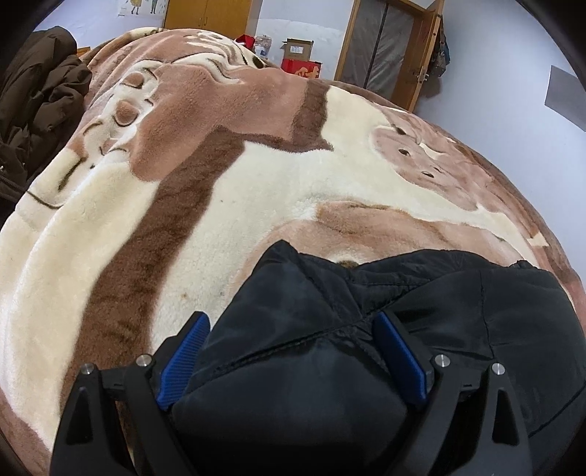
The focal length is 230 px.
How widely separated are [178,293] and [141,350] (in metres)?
0.045

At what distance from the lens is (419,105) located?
1882mm

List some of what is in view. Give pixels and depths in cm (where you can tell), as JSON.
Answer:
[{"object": "plush brown-and-cream blanket", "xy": [256, 190], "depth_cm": 21.0}, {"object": "dark brown coat", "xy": [36, 103]}, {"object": "black padded jacket", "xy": [476, 311]}]

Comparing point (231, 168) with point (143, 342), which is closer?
point (143, 342)

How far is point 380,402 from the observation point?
0.068 metres

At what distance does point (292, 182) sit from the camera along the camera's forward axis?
229 mm

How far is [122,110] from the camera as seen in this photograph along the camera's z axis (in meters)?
0.211

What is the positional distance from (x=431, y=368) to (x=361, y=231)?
0.150 metres

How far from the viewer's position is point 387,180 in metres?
0.284

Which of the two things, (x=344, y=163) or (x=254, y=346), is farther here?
(x=344, y=163)

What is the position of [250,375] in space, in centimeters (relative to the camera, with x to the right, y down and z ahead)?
(-1.6, 5.0, 7.9)

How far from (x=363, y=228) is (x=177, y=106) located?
298 millimetres

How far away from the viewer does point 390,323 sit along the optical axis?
3.72 inches

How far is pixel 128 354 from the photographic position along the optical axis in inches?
3.69

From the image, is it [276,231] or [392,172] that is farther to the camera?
[392,172]

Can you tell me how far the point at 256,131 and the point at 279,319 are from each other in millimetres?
293

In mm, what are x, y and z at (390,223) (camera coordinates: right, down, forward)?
(104, -28, 213)

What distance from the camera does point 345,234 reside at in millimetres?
192
